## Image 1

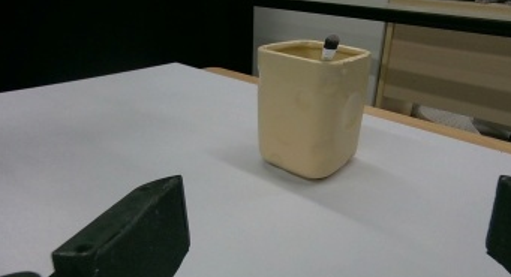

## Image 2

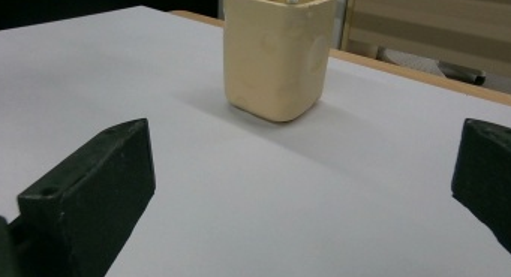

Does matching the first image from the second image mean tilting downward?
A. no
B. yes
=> A
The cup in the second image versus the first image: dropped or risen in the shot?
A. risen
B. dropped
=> A
